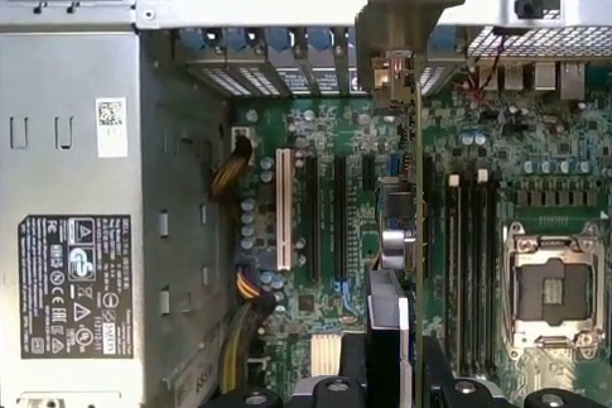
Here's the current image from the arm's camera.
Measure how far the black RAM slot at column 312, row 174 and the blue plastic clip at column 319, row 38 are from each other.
About 13 cm, straight-line.
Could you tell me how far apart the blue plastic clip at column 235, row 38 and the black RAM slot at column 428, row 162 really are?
Straight line: 17 cm.
